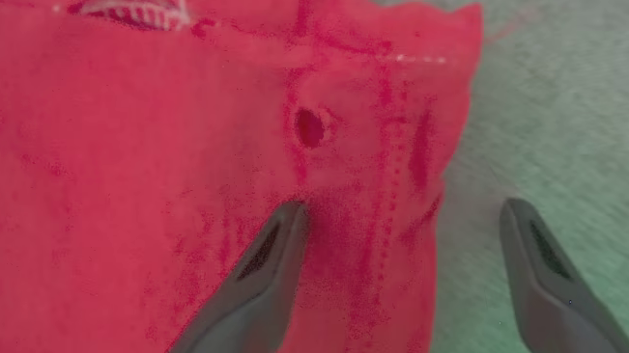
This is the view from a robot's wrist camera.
Compute the norm of the vector from the surface at (x=569, y=340) to the surface at (x=540, y=65). Answer in metres.
=> 0.077m.
From the camera's point of view, which is nearer: the surface at (x=569, y=340) or the surface at (x=493, y=146)?
=> The surface at (x=569, y=340).
Give me the range from the camera to the surface at (x=484, y=262). Answer in metres.
=> 0.123m.
What's the straight distance from the surface at (x=503, y=148) over to the surface at (x=604, y=36)? Answer in metres.
=> 0.042m.
Looking at this photo, what's the depth of the surface at (x=530, y=133)? Answer in metres.
=> 0.121m.
In this picture, how far from the camera is the surface at (x=503, y=148)? Answer in metres.
=> 0.122m.
Give an estimate of the distance between the surface at (x=484, y=262) and the surface at (x=493, y=146). Answer in metres.
=> 0.031m.
I need to know if the surface at (x=540, y=65) is closer than 0.24m to the camera.
=> Yes.
